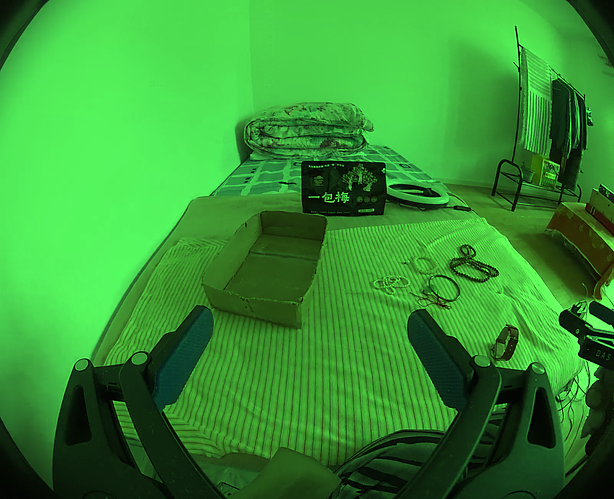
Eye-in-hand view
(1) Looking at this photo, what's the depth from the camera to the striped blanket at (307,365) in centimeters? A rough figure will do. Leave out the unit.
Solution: 29
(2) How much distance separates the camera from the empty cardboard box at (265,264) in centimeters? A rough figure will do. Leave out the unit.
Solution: 47
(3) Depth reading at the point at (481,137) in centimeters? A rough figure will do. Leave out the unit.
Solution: 160
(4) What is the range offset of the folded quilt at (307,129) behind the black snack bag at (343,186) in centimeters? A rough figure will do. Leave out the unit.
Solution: 62
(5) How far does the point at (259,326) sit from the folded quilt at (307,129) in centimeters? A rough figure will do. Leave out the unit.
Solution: 118
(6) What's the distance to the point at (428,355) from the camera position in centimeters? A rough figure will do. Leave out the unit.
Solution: 8
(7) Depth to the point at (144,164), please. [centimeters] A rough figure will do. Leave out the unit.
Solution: 47
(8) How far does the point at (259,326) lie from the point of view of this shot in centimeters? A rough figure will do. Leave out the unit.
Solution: 35
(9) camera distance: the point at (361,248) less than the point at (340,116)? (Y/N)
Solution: Y.
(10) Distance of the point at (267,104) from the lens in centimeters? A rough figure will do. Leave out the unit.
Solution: 155
